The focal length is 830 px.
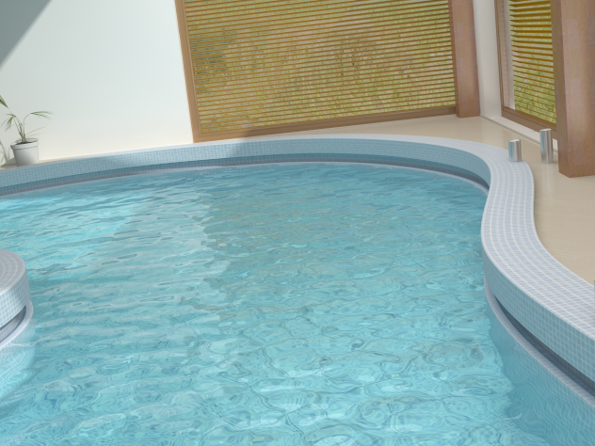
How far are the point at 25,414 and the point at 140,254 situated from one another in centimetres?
316

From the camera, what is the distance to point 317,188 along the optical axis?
955 centimetres

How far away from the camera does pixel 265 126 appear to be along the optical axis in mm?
13136

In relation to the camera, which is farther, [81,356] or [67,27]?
[67,27]

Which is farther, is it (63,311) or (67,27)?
(67,27)

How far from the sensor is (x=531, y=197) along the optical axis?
652 cm

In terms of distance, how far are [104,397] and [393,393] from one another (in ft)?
5.04

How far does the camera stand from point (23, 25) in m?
12.3

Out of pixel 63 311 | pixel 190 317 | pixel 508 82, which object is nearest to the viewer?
pixel 190 317

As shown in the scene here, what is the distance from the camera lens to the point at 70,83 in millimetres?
12472

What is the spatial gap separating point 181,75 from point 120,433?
906 cm

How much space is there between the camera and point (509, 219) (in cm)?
591

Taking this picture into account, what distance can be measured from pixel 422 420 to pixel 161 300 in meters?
2.68

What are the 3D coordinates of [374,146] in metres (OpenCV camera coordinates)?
(0.97, -0.97, 10.61)

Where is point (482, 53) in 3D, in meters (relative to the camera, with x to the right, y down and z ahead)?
(2.59, -2.38, 11.75)

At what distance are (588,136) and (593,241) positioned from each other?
85.1 inches

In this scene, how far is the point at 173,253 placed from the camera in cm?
734

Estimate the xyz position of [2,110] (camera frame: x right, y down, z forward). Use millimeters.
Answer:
(-4538, -1728, 12563)

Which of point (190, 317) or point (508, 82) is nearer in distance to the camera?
point (190, 317)

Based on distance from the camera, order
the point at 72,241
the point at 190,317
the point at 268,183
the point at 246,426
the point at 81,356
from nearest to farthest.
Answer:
the point at 246,426 → the point at 81,356 → the point at 190,317 → the point at 72,241 → the point at 268,183

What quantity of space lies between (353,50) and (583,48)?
42.0 ft

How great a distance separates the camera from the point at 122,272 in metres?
6.91

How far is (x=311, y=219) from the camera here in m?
8.06
